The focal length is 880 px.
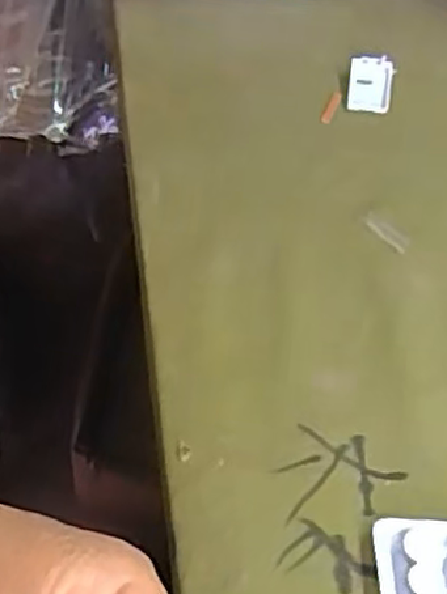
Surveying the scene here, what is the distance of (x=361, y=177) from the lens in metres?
0.406

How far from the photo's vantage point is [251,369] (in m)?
0.339

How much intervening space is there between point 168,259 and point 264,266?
4.0 centimetres

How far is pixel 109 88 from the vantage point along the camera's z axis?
18.62 inches

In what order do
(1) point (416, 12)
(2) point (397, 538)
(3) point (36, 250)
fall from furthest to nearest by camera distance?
(3) point (36, 250) > (1) point (416, 12) > (2) point (397, 538)

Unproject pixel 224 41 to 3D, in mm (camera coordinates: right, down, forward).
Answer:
(-1, -131, 457)

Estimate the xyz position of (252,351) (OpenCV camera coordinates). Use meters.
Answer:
(0.010, 0.021, 0.342)

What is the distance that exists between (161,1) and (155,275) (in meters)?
0.184

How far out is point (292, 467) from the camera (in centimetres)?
32.1

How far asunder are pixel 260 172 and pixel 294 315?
0.256 ft

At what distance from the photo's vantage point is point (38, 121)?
1.514ft

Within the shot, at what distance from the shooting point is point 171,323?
345mm

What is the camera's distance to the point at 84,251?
1042mm

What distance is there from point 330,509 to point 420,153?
0.181 metres

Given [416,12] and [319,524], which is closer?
[319,524]

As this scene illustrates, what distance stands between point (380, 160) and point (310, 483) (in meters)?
0.165

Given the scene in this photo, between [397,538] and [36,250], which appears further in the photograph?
[36,250]

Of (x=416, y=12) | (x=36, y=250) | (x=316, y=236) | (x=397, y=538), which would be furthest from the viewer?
(x=36, y=250)

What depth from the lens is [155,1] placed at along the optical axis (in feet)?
1.531

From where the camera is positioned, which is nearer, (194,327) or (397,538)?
(397,538)

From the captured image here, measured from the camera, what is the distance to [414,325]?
0.361 meters

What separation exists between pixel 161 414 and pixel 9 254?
30.87 inches

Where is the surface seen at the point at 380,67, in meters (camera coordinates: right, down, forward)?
(0.074, -0.110, 0.437)
